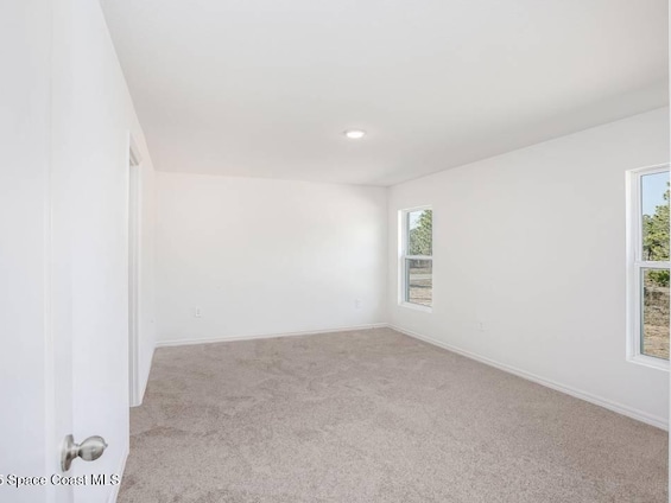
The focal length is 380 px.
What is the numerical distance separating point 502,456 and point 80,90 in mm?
2838

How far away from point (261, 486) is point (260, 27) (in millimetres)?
2311

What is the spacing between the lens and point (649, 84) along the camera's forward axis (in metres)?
2.30

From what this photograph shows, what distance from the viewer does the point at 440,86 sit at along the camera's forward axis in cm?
232

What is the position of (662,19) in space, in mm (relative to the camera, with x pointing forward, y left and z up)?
(1642, -1435, 1020)

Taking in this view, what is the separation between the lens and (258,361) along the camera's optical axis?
14.0ft

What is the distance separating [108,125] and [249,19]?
85 cm

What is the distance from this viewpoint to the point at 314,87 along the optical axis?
234 cm

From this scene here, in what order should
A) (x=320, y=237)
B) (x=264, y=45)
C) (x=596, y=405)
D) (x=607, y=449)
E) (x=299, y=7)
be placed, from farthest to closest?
(x=320, y=237) > (x=596, y=405) > (x=607, y=449) > (x=264, y=45) > (x=299, y=7)

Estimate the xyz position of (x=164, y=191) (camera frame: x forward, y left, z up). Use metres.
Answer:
(4.94, 2.24, 0.79)

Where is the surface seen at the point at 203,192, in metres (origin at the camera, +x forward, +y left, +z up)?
(5.12, 1.79, 0.80)

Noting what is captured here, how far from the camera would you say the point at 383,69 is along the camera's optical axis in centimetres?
212

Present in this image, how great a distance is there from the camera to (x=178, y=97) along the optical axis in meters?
2.52

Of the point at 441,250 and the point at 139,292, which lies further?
the point at 441,250

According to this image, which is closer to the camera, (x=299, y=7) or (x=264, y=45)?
(x=299, y=7)

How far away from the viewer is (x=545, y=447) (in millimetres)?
2392

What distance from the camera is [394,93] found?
2.43m

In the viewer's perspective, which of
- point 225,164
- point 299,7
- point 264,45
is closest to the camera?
point 299,7

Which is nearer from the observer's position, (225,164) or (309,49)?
(309,49)

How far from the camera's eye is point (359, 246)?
6.02m

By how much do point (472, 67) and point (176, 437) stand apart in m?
2.96

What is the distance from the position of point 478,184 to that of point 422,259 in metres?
1.49

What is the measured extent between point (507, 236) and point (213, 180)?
3782mm
